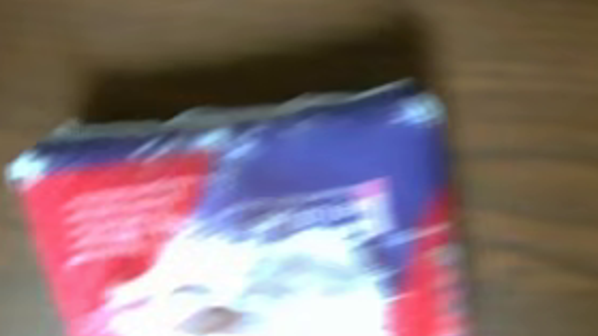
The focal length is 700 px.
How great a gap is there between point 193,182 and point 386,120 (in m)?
0.060

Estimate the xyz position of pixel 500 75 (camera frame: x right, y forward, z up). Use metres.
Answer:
(0.079, 0.264, 0.036)

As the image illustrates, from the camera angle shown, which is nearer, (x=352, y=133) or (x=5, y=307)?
(x=352, y=133)

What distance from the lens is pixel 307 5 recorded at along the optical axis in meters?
0.263

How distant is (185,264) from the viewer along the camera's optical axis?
208 millimetres

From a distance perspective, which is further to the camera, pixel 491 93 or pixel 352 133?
pixel 491 93

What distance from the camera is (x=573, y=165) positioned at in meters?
0.266

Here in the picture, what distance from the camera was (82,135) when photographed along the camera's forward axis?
8.65 inches

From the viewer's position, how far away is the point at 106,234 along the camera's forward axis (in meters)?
0.209

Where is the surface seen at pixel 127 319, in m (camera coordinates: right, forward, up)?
(-0.050, 0.210, -0.045)

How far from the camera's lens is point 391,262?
20.9 centimetres

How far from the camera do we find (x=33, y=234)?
0.271m

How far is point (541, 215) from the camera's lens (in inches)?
10.56

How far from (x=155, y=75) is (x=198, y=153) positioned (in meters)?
0.071

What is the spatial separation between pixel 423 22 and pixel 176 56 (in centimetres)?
9.4

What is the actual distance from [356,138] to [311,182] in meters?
0.019

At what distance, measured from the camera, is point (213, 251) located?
20.7 cm

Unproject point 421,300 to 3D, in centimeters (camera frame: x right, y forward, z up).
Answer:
(3.8, 21.4, -4.1)

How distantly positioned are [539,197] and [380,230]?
0.305 feet

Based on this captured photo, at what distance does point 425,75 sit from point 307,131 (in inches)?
3.05

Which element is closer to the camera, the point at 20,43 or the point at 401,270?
the point at 401,270
